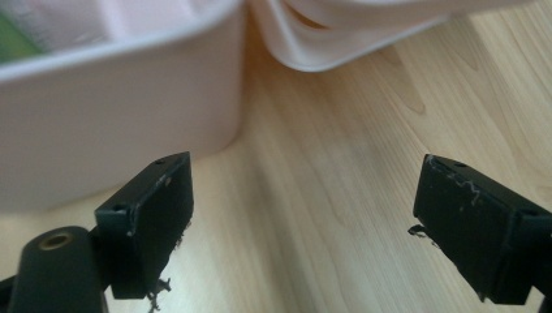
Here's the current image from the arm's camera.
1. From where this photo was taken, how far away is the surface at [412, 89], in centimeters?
21.8 cm, roughly.
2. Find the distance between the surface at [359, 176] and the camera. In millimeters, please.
Its depth is about 198 mm.
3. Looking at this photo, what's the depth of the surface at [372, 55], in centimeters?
It's 22.1 cm away.
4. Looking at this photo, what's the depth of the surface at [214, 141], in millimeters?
The surface at [214, 141] sits about 170 mm away.
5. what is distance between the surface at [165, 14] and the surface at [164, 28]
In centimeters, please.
Close to 1.1 cm.
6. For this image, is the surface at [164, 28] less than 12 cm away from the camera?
No.
